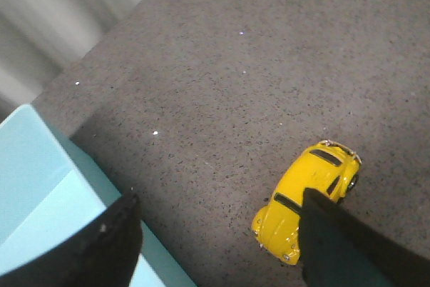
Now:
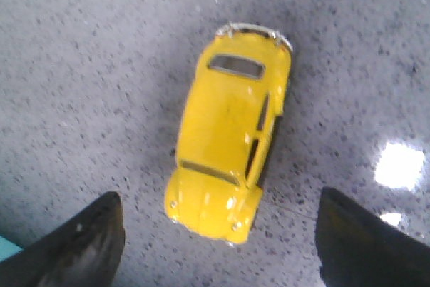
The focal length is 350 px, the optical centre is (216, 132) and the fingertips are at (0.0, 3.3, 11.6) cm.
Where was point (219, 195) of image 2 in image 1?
[291, 222]
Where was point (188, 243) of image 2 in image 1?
[254, 258]
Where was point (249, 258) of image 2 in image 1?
[293, 281]
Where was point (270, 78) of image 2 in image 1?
[343, 169]
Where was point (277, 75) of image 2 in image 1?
[347, 170]
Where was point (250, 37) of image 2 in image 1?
[338, 149]
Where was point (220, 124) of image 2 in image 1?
[307, 180]
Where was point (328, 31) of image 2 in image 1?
[386, 163]
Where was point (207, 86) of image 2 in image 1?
[306, 159]
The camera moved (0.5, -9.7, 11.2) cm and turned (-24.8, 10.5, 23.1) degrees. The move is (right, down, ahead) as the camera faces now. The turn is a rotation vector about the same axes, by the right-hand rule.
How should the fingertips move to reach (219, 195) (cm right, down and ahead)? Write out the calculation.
Same point in image 1: (291, 222)
Lens distortion: small
Corrected for the turn = (291, 222) rotated by (24.8, -10.5, -23.1) degrees = (225, 48)
Disparity in y = 48 - 195 = -147 px
Pixels from centre = 48 - 132 = -84 px
Depth = (focal length * move down - pixels from centre * move ahead) / disparity = (350 * (-9.7) - (-84) * 11.2) / (-147) = (-3395 - (-940.8)) / (-147) = -2454.2 / (-147) = 16.7 cm
Right of the camera = (x - centre x) * depth / focal length = (219 - 216) * 16.7 / 350 = 0.1 cm
Down from the camera = (y - centre y) * depth / focal length = (195 - 132) * 16.7 / 350 = 3.0 cm
Offset = (right, down, depth) - fingertips = (0.1, 3.0, 16.7) - (0.0, 3.3, 11.6) = (0.1, -0.3, 5.1) cm
Between the fingers? no
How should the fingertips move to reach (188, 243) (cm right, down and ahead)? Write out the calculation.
Same point in image 1: (254, 258)
Lens distortion: small
Corrected for the turn = (254, 258) rotated by (24.8, -10.5, -23.1) degrees = (204, 94)
Disparity in y = 94 - 243 = -149 px
Pixels from centre = 94 - 132 = -38 px
Depth = (focal length * move down - pixels from centre * move ahead) / disparity = (350 * (-9.7) - (-38) * 11.2) / (-149) = (-3395 - (-425.6)) / (-149) = -2969.4 / (-149) = 19.9 cm
Right of the camera = (x - centre x) * depth / focal length = (188 - 216) * 19.9 / 350 = -1.6 cm
Down from the camera = (y - centre y) * depth / focal length = (243 - 132) * 19.9 / 350 = 6.3 cm
Offset = (right, down, depth) - fingertips = (-1.6, 6.3, 19.9) - (0.0, 3.3, 11.6) = (-1.6, 3.0, 8.3) cm
Between the fingers? no
